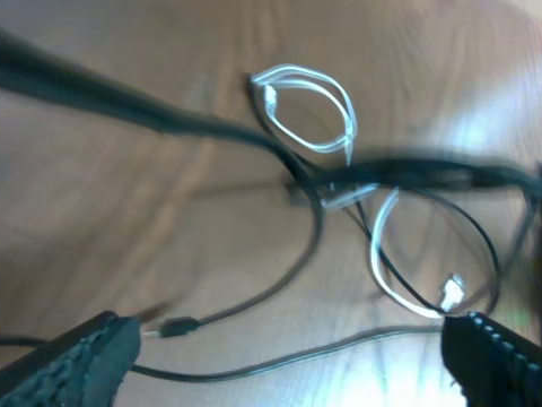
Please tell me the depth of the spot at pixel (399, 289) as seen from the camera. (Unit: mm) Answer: Around 335 mm.
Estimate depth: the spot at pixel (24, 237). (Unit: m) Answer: The depth is 0.271 m.
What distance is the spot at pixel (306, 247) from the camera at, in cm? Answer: 32.8 cm, roughly.
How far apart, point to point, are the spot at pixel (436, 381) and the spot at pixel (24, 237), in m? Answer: roughly 0.347 m
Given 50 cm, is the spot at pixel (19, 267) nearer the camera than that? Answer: yes
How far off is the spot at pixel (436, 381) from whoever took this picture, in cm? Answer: 30.8 cm or so.
